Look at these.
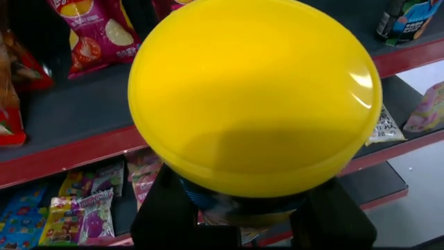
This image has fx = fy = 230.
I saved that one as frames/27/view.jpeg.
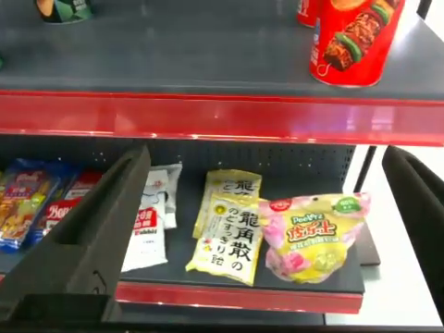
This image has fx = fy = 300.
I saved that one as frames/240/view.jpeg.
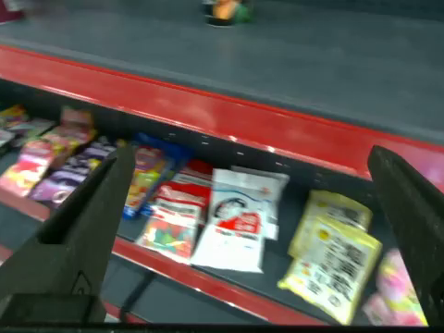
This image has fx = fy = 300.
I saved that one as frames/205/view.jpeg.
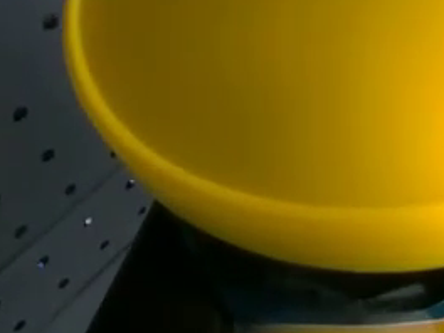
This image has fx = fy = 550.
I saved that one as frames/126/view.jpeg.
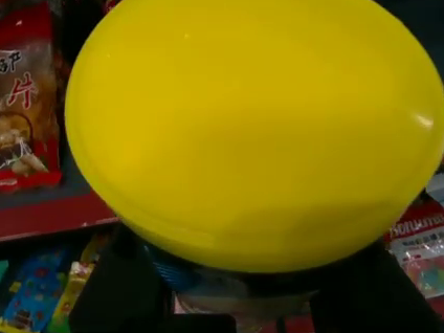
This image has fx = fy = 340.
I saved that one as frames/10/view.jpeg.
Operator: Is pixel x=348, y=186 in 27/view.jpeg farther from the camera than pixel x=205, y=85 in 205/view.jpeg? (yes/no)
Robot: yes
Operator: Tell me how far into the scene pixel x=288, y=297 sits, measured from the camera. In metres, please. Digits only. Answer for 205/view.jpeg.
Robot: 0.565
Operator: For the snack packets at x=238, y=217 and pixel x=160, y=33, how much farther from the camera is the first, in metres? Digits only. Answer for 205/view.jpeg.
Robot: 0.222
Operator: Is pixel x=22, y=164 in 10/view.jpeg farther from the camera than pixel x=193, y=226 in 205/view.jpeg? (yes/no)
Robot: no
